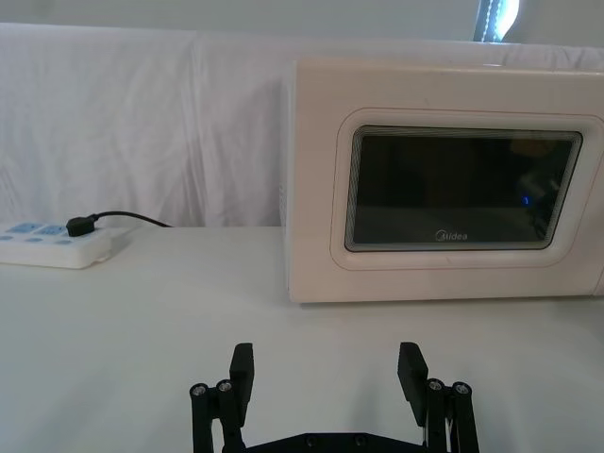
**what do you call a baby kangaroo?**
a joey

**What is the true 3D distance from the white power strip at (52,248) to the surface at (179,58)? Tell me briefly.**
About 33.8 cm apart.

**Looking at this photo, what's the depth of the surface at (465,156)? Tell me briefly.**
Estimated at 35.3 cm.

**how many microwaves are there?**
just one

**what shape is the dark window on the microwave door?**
it's a wide rectangle with slightly rounded corners.

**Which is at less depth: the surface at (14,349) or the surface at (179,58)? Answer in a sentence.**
The surface at (14,349) is nearer the lens.

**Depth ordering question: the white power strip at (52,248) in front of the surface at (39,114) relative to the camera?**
yep

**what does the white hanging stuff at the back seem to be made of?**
fabric

